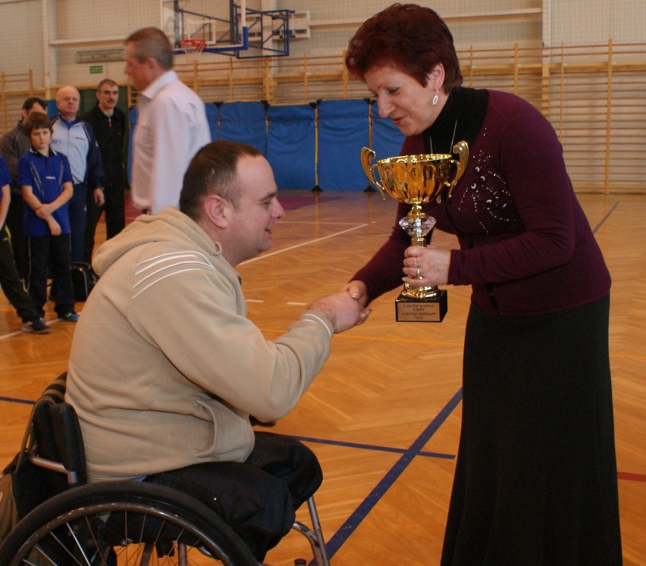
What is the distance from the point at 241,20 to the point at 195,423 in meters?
14.6

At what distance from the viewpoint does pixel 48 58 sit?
17.5 meters

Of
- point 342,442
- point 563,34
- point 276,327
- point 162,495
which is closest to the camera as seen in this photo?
point 162,495

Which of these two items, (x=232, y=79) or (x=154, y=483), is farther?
(x=232, y=79)

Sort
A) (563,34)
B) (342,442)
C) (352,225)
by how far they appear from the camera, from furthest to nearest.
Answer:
1. (563,34)
2. (352,225)
3. (342,442)

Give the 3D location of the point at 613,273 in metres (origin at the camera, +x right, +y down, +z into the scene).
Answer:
(2.44, -0.08, 6.49)

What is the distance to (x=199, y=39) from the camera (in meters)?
14.8

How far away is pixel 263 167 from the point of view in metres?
1.72

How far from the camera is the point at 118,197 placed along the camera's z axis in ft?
22.6

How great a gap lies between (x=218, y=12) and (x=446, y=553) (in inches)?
610

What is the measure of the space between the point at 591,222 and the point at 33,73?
13470mm

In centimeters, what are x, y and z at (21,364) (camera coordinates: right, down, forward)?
(-170, 46, 437)

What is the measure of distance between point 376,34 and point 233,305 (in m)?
0.68

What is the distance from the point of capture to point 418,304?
6.04ft

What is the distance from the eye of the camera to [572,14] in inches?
549

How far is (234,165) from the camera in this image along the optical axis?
1675mm

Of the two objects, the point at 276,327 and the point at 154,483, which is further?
the point at 276,327

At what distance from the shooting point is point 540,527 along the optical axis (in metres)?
1.80

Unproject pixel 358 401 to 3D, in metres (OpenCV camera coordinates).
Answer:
(0.17, 0.55, 3.63)

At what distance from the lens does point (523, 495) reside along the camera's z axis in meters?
1.80

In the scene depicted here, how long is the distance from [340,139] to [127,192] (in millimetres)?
4690

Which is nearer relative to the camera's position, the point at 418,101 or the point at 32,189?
the point at 418,101

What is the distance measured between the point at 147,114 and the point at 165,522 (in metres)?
2.44
